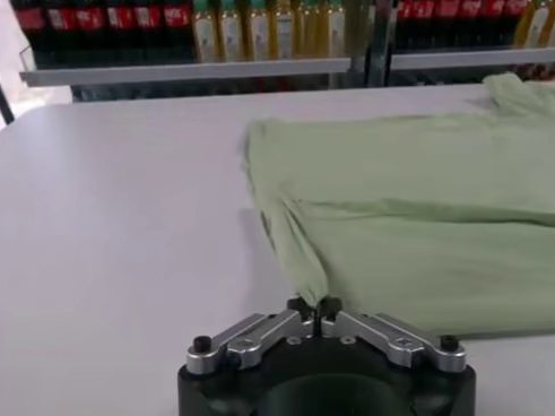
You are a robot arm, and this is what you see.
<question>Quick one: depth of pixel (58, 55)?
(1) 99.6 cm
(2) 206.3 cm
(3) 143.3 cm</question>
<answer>(1) 99.6 cm</answer>
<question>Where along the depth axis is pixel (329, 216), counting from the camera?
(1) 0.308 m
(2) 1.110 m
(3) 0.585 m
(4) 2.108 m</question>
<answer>(1) 0.308 m</answer>
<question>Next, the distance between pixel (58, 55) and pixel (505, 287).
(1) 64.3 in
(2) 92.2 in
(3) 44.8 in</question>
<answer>(3) 44.8 in</answer>
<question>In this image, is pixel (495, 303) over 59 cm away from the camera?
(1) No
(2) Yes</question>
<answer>(1) No</answer>
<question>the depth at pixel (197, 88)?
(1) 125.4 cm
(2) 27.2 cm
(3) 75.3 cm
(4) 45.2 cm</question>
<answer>(1) 125.4 cm</answer>
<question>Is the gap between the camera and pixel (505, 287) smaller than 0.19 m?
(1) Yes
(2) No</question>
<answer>(2) No</answer>
